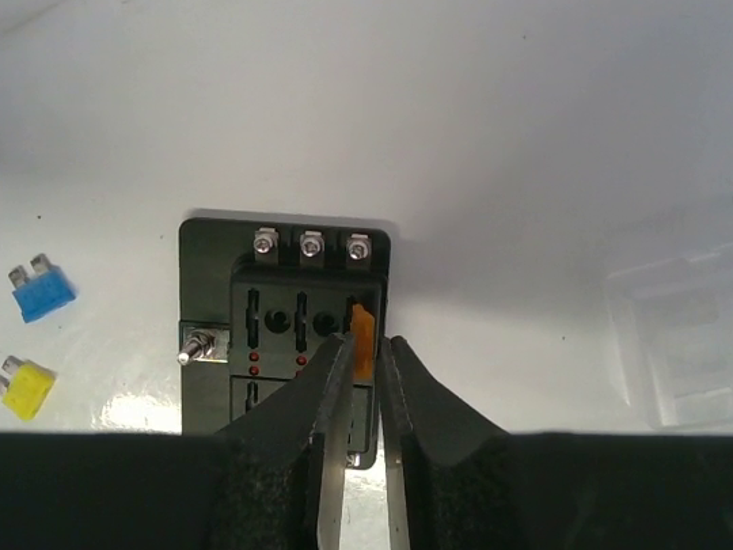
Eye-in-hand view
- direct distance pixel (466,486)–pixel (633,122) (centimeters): 15.6
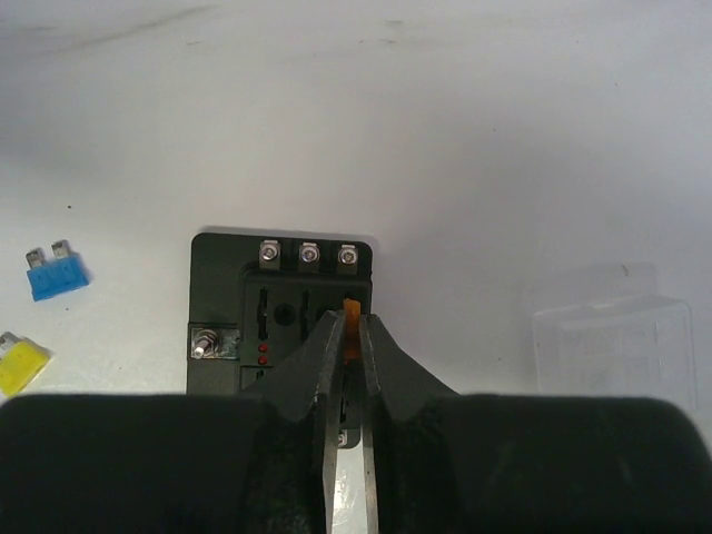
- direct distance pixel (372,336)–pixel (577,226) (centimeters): 12.1
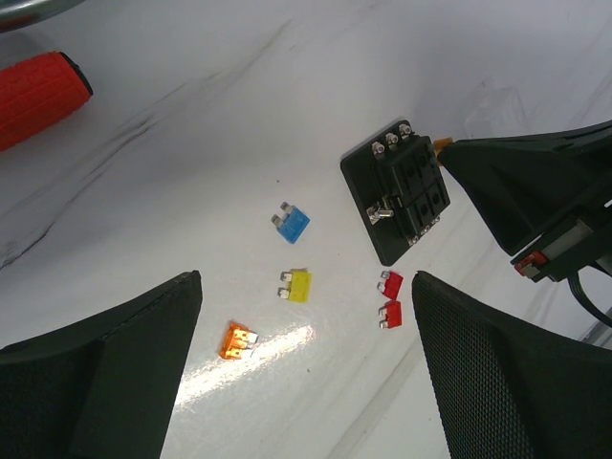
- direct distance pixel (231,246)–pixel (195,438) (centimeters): 10.6
